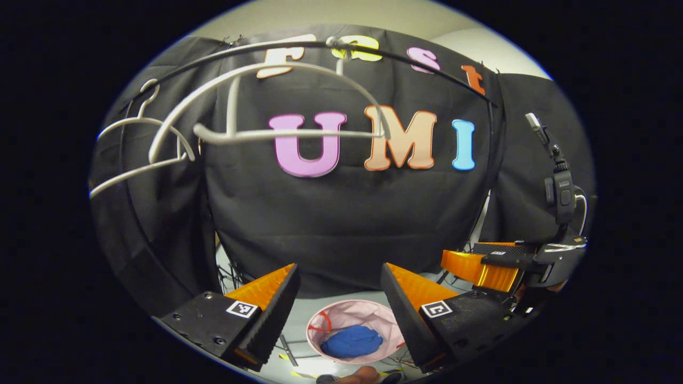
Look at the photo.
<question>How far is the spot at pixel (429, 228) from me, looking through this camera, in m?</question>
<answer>0.717 m</answer>
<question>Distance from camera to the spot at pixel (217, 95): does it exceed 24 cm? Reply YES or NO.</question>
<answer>YES</answer>
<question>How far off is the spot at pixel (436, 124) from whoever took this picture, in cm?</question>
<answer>63.5 cm</answer>
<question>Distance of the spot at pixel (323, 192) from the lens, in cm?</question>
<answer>67.8 cm</answer>
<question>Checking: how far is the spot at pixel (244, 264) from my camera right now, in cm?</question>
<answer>74.3 cm</answer>
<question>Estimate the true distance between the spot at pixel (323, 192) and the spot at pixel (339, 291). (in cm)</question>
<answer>71.4 cm</answer>
